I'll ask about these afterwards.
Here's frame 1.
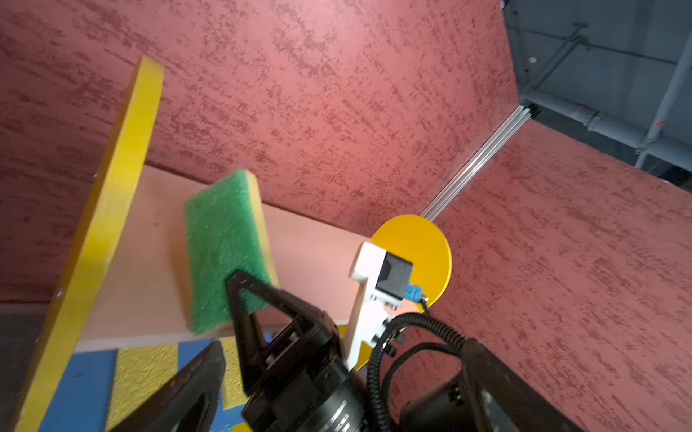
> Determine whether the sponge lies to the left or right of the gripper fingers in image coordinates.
left
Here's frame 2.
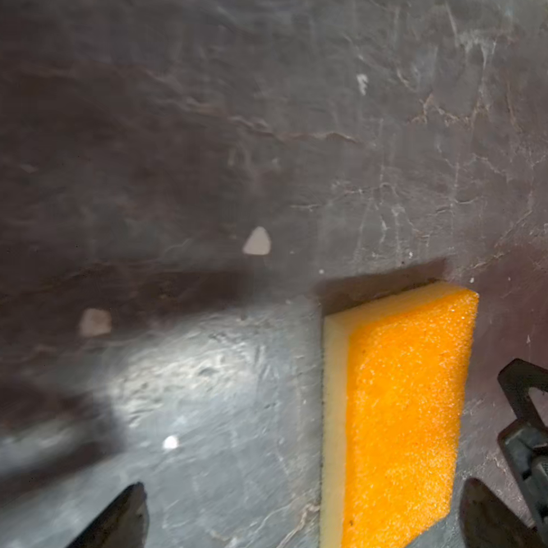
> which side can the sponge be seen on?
right
